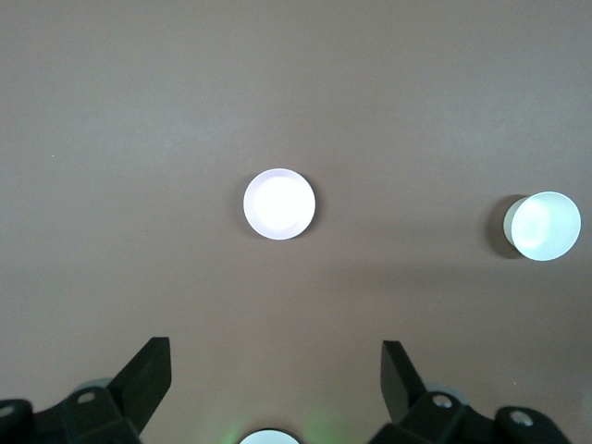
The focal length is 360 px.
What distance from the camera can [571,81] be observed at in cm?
61.8

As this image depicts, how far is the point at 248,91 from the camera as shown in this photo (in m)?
0.621

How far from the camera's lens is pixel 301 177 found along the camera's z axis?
61.9 cm

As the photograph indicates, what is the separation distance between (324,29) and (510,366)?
0.717 meters

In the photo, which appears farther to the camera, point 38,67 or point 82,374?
point 82,374

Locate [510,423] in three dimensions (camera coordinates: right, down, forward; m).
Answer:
(0.057, 0.053, 0.096)

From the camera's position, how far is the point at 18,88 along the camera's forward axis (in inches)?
24.39

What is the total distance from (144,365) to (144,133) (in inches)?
23.15

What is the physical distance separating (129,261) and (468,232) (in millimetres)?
630

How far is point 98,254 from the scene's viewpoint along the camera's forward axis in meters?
0.662

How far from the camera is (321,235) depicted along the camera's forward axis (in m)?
0.658

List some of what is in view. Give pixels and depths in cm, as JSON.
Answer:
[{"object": "white bowl", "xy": [547, 228], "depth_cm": 63.1}]

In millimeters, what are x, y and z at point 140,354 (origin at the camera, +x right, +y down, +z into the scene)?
(-60, 49, 135)

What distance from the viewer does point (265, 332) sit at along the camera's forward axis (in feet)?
2.244

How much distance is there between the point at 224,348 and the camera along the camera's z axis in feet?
2.259

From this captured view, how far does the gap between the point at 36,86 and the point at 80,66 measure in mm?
85

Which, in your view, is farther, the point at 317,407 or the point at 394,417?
the point at 317,407

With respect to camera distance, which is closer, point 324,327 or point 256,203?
point 256,203
